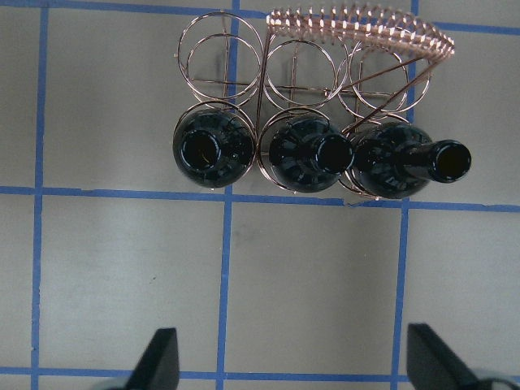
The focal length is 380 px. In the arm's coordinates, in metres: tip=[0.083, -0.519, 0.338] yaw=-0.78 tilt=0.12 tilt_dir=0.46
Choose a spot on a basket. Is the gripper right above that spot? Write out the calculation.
Basket: pixel (218, 49)
Spot straight below the gripper: (262, 243)
Offset right in the image ≈ -0.052 m
Offset up in the image ≈ 0.255 m
Image right, in the arm's axes = (cos(yaw), sin(yaw)) = (cos(-0.78), sin(-0.78)) = (0.711, -0.703)
Image up, in the arm's axes = (-sin(yaw), cos(yaw)) = (0.703, 0.711)
Move = offset right · image right + offset up · image up = -0.052 · (0.711, -0.703) + 0.255 · (0.703, 0.711) = (0.142, 0.218) m
Goal = tip + move = (0.083, -0.519) + (0.142, 0.218) = (0.225, -0.301) m
Length of the move = √(0.142² + 0.218²) = 0.260 m
Lined up (within 0.02 m)? 0.260 ≥ 0.02, so no
